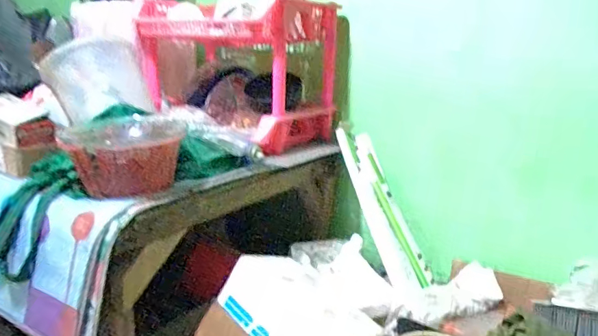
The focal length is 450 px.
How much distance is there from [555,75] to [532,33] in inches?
4.25

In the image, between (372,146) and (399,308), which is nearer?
(399,308)

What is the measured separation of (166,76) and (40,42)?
751mm

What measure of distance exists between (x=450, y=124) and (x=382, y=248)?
361mm

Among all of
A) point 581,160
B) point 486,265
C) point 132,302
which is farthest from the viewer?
point 486,265

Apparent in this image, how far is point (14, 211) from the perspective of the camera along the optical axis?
797mm

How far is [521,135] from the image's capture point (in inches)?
41.53

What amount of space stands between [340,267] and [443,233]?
28.6 cm

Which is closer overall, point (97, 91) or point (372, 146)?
point (97, 91)

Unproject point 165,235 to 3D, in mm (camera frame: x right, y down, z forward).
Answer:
(-234, 119, 803)

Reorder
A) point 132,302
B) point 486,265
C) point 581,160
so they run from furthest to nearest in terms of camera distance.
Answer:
point 486,265
point 581,160
point 132,302

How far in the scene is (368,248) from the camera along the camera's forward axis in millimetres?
1262

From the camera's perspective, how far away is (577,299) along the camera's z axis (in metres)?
0.915

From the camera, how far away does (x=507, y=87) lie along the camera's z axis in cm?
105.8

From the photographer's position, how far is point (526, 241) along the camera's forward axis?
1060 mm

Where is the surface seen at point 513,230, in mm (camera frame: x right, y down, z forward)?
(520, 153, 1077)

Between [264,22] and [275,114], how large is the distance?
0.197 m

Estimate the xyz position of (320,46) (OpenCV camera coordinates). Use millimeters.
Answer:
(59, -324, 1216)

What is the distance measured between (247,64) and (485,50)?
2.203 feet

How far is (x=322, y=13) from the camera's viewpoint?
1145mm

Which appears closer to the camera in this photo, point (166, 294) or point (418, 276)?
point (166, 294)

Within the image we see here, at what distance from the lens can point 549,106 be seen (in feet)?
3.306

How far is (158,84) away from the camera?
1.217 m
